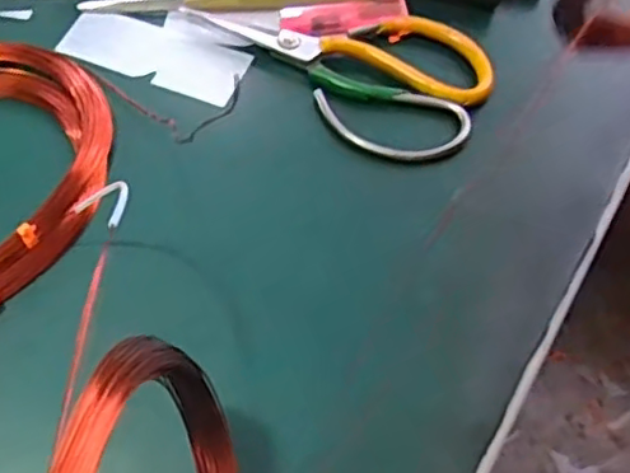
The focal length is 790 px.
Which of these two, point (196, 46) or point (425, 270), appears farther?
point (196, 46)

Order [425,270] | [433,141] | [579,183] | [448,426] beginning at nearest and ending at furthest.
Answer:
1. [448,426]
2. [425,270]
3. [433,141]
4. [579,183]

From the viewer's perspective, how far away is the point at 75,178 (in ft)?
1.397

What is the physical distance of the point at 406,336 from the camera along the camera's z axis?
387mm

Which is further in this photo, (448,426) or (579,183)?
(579,183)

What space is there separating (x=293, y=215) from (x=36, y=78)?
0.174m

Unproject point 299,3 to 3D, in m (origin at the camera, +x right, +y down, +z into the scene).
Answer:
(-0.010, -0.147, 0.495)

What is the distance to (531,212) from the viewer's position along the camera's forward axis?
445 mm

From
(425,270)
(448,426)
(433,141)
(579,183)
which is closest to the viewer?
(448,426)

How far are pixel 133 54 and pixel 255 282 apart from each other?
17.9 cm

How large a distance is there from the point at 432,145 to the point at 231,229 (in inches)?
4.85

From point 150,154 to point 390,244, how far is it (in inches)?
5.57

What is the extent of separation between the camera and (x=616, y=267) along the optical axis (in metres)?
1.301

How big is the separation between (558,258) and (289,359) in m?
0.149

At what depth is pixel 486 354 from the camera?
0.387m

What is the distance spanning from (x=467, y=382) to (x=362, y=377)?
49 mm

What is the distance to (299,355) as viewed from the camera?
1.269 ft

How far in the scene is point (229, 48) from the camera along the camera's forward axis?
1.584ft

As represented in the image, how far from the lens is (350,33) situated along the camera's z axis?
19.21 inches

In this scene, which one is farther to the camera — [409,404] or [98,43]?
[98,43]

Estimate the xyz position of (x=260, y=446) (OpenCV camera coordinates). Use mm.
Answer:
(-26, 97, 363)

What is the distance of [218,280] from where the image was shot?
40.5cm

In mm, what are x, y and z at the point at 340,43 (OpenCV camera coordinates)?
(15, -116, 475)
